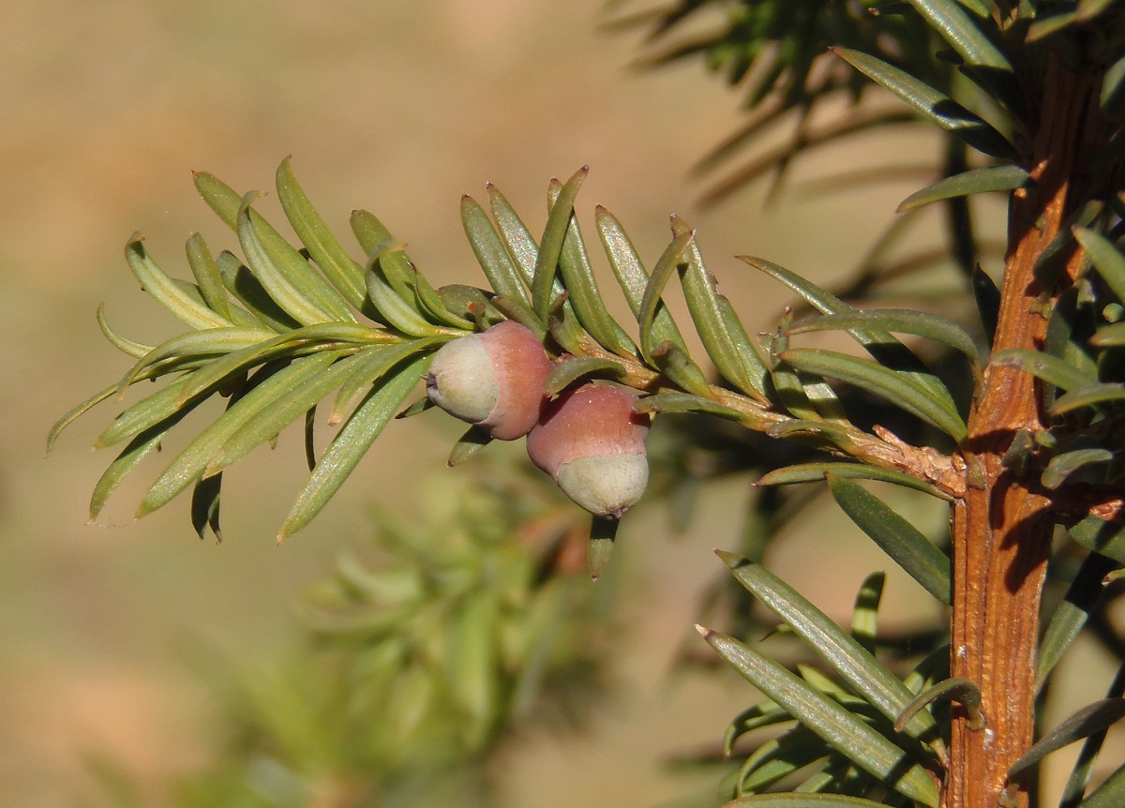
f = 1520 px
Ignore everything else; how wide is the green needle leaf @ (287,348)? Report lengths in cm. About 0.2 centimeters.
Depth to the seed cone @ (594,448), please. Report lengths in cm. Roughly 13.5 centimeters.
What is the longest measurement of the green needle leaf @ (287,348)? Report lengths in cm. Estimated 1.9 centimeters.
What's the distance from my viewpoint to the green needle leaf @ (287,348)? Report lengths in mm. The camera is 139 millimeters from the green needle leaf @ (287,348).
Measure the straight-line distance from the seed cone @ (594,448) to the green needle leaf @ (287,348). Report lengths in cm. They're about 3.0 centimeters apart.
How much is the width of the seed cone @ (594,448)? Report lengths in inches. About 0.4 inches, judging by the image.
